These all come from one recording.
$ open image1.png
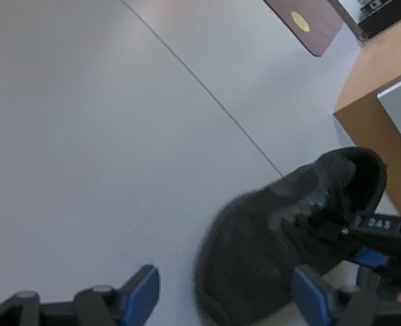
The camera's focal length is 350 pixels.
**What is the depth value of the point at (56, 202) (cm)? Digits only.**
25.9

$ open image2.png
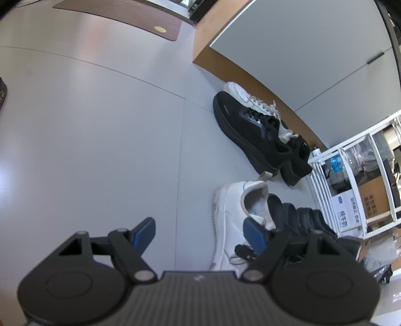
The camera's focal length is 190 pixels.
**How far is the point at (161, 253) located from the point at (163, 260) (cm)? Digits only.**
1.2

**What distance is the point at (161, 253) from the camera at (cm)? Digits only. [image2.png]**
27.9

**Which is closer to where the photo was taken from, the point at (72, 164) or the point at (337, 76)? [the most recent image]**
point at (72, 164)

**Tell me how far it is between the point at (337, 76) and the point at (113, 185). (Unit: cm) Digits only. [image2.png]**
83.4

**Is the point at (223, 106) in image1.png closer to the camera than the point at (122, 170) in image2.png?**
no

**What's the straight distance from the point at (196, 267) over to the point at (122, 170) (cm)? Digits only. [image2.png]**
21.5

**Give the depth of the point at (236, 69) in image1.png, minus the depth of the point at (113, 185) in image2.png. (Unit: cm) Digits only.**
18.4

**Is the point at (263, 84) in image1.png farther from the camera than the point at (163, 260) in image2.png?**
yes

